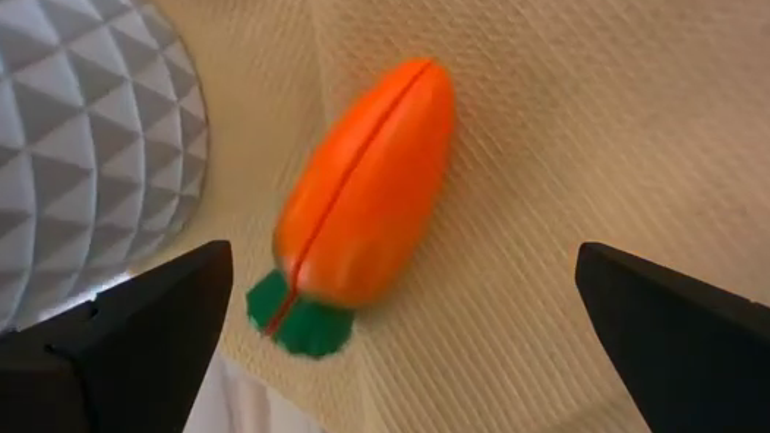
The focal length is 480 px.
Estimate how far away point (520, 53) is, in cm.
13.8
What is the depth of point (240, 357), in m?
0.226
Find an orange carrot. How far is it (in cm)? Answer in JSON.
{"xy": [360, 204], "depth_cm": 13.3}
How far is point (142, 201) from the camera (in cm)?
14.9
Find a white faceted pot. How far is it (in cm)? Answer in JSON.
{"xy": [24, 130], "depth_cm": 11.2}
